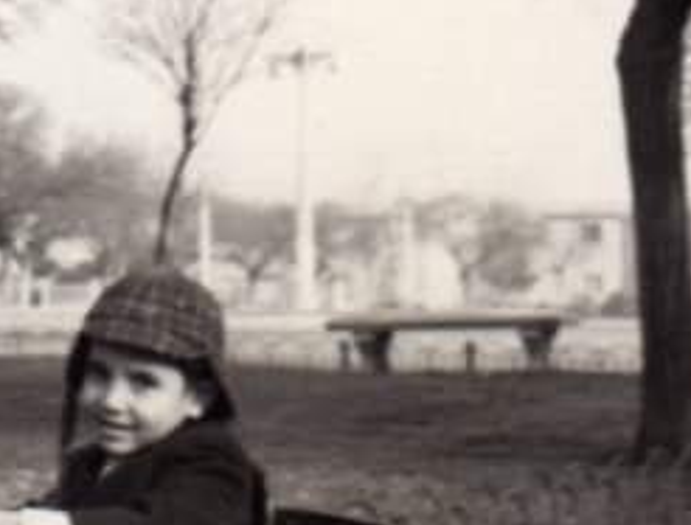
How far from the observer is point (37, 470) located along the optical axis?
1219cm

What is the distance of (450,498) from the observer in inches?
424

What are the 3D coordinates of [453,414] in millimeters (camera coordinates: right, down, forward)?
(986, 1385, 18056)

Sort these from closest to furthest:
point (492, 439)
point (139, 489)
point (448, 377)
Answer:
point (139, 489) < point (492, 439) < point (448, 377)

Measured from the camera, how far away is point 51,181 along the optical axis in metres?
72.4

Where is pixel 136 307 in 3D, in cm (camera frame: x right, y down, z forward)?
(-41, 9, 386)

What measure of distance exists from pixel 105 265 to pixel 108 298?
7560 cm

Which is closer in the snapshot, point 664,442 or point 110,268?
point 664,442

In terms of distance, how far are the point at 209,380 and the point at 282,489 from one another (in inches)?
300

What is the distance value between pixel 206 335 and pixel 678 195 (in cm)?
988

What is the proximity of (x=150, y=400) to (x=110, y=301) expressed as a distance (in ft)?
0.69

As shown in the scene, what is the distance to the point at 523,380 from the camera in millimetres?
23603

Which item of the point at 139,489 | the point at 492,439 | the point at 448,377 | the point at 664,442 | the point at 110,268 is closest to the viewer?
the point at 139,489

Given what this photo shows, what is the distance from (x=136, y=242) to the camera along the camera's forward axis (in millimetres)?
76932

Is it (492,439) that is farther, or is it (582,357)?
(582,357)

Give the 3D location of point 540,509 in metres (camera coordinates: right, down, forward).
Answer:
(0.87, 1.11, 8.84)

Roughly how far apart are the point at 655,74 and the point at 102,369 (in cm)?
978

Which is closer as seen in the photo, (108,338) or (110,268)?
(108,338)

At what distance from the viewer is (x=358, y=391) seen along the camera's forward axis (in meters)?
21.2

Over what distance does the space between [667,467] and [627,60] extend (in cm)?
298

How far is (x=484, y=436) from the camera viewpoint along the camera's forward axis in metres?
15.7

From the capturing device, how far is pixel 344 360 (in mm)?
26825

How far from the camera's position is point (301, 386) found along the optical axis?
72.6 feet
